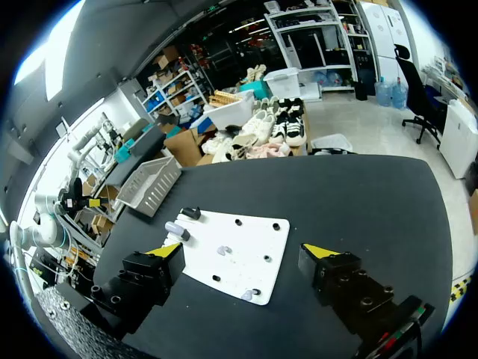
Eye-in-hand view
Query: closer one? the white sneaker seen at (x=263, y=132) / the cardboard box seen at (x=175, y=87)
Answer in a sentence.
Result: The white sneaker is in front.
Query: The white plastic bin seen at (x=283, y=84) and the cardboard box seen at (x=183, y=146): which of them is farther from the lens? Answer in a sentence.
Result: It's the cardboard box.
